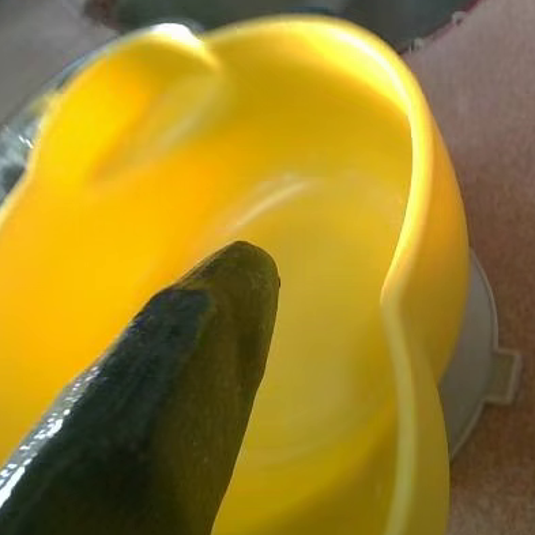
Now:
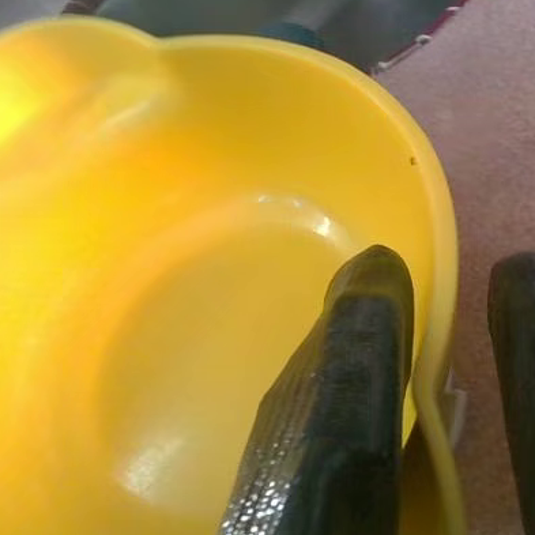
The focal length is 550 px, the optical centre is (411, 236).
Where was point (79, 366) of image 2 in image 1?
hidden
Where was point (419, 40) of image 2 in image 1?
[455, 17]
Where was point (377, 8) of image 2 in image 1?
out of view
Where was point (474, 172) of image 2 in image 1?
[515, 143]
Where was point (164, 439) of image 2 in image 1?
hidden
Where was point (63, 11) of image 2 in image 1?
out of view
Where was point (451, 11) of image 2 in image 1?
out of view
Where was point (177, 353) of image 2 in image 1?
hidden
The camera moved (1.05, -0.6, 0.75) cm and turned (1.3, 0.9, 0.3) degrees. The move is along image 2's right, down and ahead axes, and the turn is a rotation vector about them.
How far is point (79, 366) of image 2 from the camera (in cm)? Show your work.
Same point in image 1: hidden, so can't triangulate
Depth ≈ 15.6 cm
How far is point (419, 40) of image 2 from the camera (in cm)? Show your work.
Same point in image 1: (455, 17)
Lens distortion: small
Without the rotation = (455, 17) rotated by (-1.3, -0.9, -0.3) degrees = (445, 31)
Shift in x = 445 - 419 = 26 px
Pixels from centre = 445 - 411 = 34 px
Depth = (focal length · move right - pixels from centre · move ahead) / shift = (550 · 1.05 - 34 · 0.75) / 26 = (577.5 - 25.5) / 26 = 552 / 26 = 21.2 cm
